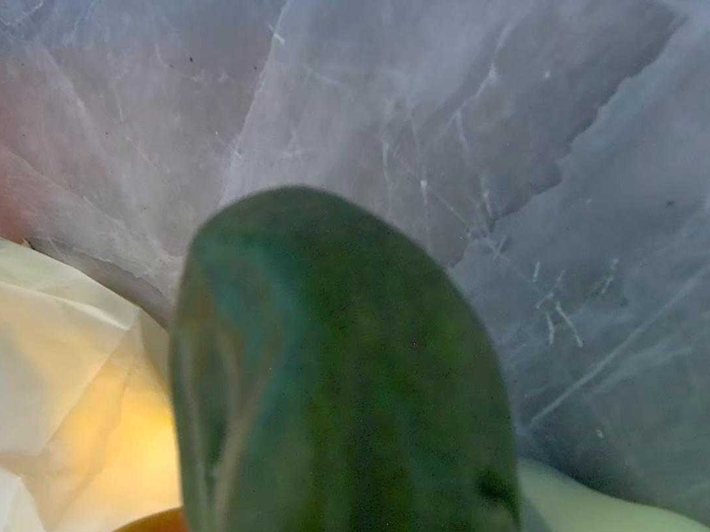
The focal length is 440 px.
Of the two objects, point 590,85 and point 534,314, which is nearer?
point 590,85

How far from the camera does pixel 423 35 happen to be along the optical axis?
4.22 inches

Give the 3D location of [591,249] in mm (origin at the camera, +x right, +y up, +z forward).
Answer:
(56, 3, 104)

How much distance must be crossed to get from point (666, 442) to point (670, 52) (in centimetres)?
8.7

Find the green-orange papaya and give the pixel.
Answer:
[344,397]

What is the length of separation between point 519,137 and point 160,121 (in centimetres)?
13.4

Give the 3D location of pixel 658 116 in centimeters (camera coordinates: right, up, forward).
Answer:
(5.9, 2.7, 8.7)

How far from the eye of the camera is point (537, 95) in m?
0.098

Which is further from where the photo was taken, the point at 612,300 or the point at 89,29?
the point at 89,29

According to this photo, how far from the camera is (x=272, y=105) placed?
0.141 metres

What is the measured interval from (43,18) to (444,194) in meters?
0.182

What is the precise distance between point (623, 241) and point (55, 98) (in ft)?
0.768

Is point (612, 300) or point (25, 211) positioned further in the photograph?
point (25, 211)

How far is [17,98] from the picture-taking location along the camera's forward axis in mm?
231

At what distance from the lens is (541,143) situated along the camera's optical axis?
101mm

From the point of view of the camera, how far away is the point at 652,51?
0.277 feet

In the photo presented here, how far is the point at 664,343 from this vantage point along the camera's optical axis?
4.01 inches

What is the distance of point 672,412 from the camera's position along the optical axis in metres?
0.107
